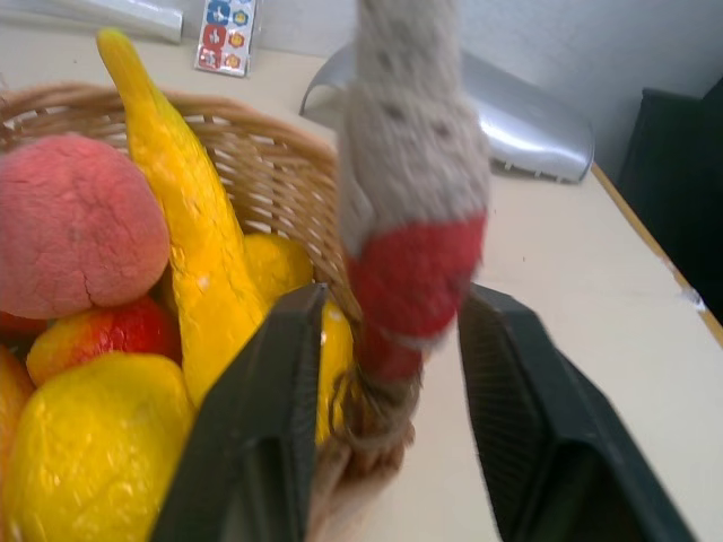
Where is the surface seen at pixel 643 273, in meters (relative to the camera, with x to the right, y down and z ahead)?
(0.245, 0.003, 0.378)

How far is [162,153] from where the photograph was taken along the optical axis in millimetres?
181

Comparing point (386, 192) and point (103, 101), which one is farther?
point (103, 101)

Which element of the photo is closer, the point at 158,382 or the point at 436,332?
the point at 436,332

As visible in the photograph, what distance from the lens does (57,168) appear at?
0.476 feet

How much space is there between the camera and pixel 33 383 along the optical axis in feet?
0.51

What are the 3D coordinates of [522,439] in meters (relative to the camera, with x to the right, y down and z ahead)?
(0.024, 0.024, 0.064)

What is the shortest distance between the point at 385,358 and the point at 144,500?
7.6cm

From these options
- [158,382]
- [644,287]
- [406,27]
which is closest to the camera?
[406,27]

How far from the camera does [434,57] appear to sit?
6.9 cm

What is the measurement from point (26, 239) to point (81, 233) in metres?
0.01

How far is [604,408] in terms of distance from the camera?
0.204 feet

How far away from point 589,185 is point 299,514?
0.53 metres

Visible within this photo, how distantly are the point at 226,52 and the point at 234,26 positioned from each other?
32 mm

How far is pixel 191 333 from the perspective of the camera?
159mm

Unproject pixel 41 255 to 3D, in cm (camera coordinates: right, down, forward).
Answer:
(-10.0, -0.4, 14.1)

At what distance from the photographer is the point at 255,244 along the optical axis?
21.5 cm

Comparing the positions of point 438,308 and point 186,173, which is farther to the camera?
point 186,173

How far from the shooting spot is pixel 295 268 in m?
0.22

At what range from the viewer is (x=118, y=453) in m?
0.12

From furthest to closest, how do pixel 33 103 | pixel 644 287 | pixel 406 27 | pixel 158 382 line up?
1. pixel 644 287
2. pixel 33 103
3. pixel 158 382
4. pixel 406 27
